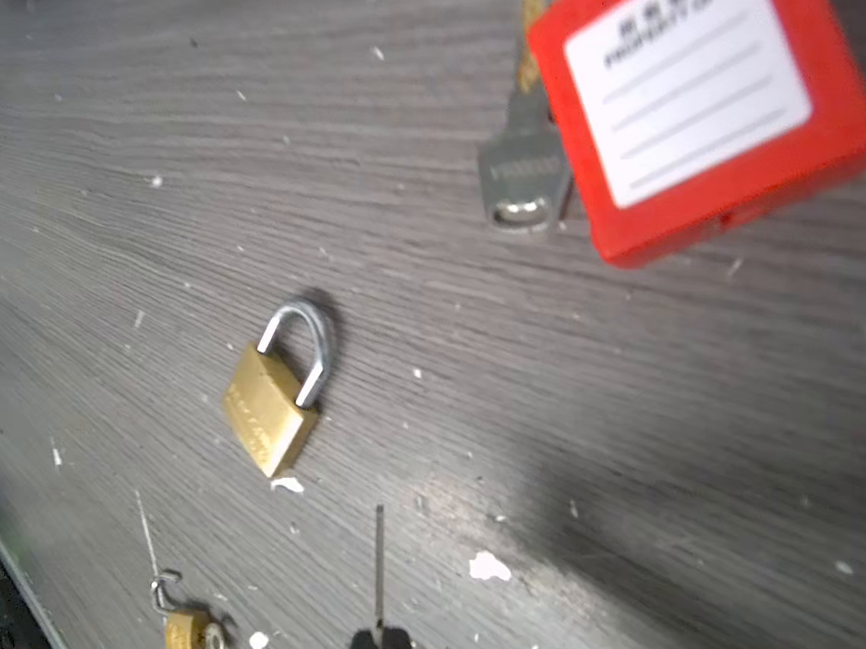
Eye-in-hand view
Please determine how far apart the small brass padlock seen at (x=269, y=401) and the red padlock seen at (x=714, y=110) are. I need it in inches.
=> 5.1 inches
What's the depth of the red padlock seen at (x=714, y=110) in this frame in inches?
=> 3.1 inches
